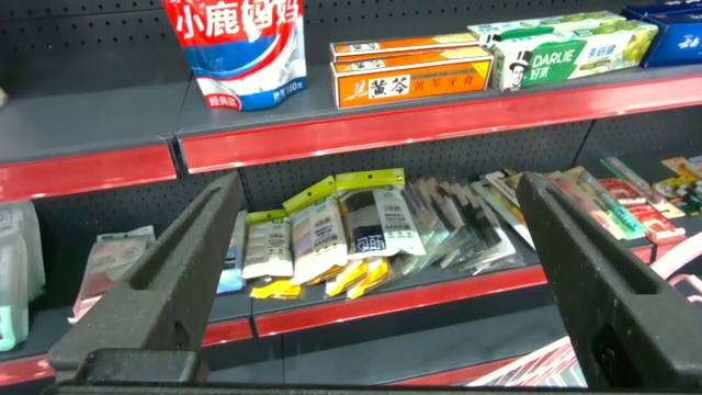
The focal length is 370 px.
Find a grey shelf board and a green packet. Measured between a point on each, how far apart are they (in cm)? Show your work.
Grey shelf board: pixel (95, 99), depth ≈ 48.7 cm
Green packet: pixel (552, 58), depth ≈ 44.2 cm
Offset across the image ≈ 58.3 cm
Depth offset = 48.7 − 44.2 = 4.5 cm
Total distance = √(offset across the image² + depth offset²) = √(58.3² + 4.5²) = 58.5 cm
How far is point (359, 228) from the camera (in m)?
0.725
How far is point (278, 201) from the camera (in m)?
0.878
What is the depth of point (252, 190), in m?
0.836
